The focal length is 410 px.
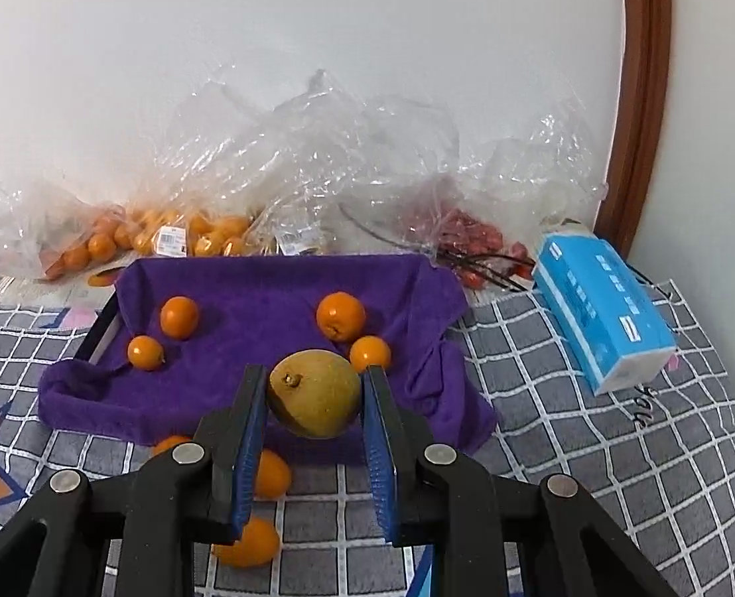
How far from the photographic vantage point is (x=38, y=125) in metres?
0.42

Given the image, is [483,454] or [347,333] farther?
[347,333]

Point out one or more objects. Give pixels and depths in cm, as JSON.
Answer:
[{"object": "tissue pack", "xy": [599, 312], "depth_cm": 31.0}, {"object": "towel", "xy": [254, 300], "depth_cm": 41.1}, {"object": "checked blanket", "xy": [638, 472], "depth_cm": 24.9}]

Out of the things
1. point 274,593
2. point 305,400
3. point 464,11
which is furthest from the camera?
point 464,11

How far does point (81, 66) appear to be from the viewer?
0.39m

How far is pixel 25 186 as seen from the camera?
341mm

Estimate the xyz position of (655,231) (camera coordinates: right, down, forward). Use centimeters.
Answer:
(44.3, -9.0, 50.2)

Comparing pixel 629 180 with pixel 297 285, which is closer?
pixel 297 285

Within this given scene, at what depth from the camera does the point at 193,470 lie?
0.07 metres

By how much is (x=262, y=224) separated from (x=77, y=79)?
1.166ft

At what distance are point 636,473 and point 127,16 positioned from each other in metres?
0.72

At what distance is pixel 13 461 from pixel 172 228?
33.1 centimetres

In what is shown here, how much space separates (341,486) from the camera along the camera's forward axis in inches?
10.51

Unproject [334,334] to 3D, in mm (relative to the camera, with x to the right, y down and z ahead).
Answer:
(-29, 31, 353)

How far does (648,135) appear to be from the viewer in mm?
459

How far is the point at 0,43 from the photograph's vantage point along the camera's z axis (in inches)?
12.76

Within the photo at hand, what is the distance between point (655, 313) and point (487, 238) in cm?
21.3

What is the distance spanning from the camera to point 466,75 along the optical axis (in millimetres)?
458
